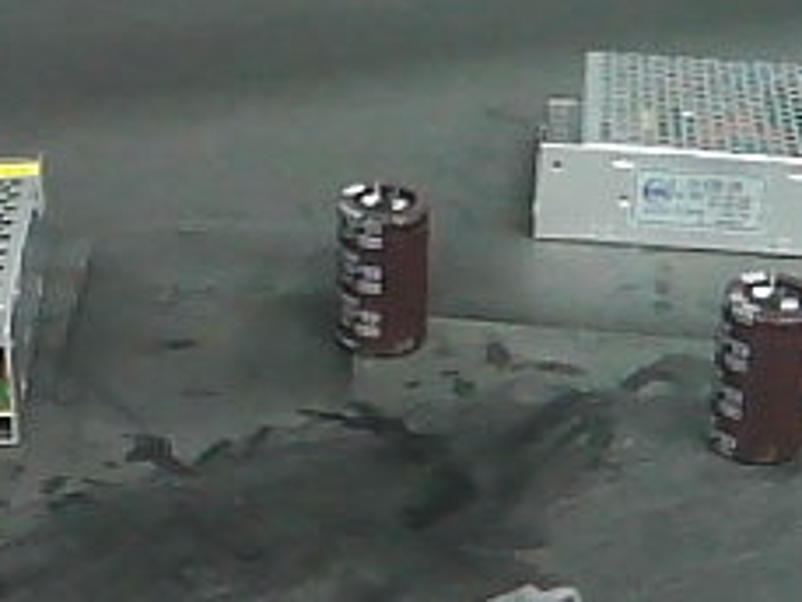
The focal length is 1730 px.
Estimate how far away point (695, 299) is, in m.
0.61
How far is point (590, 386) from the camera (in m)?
0.56
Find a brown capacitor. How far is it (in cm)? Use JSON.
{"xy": [775, 316], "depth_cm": 49.6}
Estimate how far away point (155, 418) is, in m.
0.53
